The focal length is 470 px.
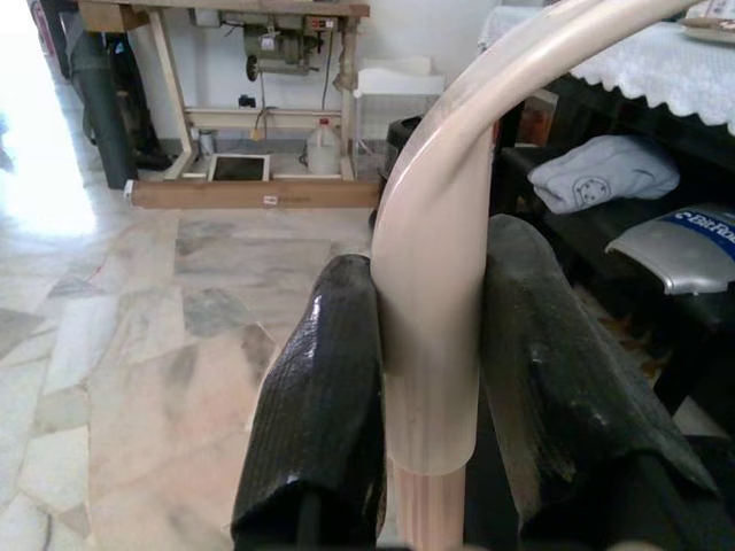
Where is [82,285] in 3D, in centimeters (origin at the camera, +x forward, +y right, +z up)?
(132.0, -80.8, -4.9)

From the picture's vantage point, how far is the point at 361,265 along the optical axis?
0.088 meters

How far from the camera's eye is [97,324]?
3.898 ft

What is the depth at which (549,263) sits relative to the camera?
7.9 centimetres

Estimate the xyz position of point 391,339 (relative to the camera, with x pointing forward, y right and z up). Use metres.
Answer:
(0.086, 0.005, -0.013)

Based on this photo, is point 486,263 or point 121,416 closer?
point 486,263

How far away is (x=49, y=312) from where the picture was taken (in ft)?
3.989

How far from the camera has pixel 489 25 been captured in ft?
4.381

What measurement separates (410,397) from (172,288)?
53.28 inches

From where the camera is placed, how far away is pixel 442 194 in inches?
2.73

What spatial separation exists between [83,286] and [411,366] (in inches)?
57.92

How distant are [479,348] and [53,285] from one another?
1.527 metres

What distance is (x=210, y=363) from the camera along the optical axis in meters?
1.089

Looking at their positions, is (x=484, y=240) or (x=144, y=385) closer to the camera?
(x=484, y=240)

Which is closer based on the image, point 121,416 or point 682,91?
point 682,91

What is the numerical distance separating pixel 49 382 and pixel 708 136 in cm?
134.3

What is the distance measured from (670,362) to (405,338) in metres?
0.845

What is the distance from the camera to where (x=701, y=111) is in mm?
702

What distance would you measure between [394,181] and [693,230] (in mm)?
802

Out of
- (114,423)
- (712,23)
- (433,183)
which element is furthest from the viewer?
(114,423)

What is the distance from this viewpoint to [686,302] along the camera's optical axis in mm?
642

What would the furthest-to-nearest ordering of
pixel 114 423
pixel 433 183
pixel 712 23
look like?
pixel 114 423 → pixel 712 23 → pixel 433 183

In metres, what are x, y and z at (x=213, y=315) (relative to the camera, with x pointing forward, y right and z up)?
(1.235, -0.408, -0.125)
